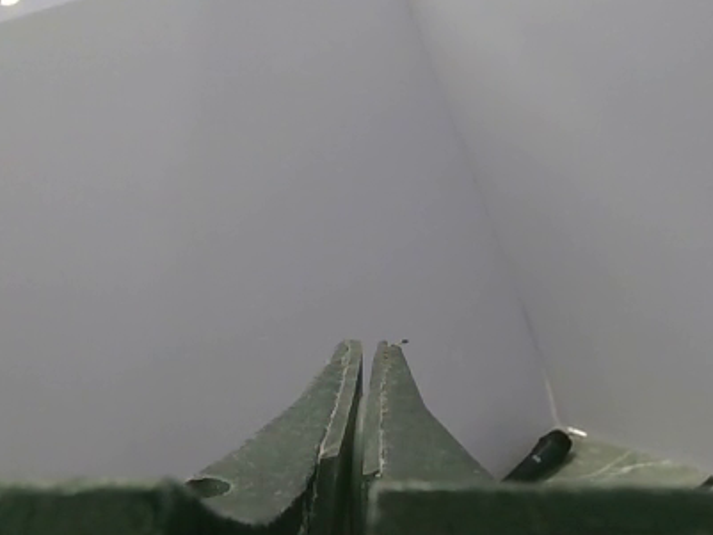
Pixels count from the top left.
Q1. Need to know the nearer one: the surface at (539, 480) or the surface at (328, 455).
A1. the surface at (328, 455)

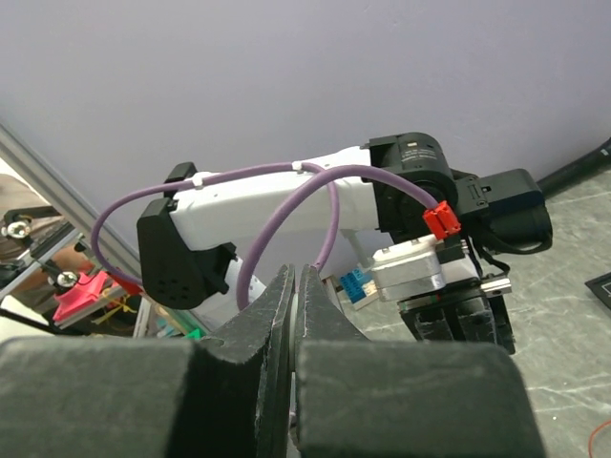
Q2. Need to know the nearer one: the surface at (94, 273) or the surface at (243, 157).
A2. the surface at (243, 157)

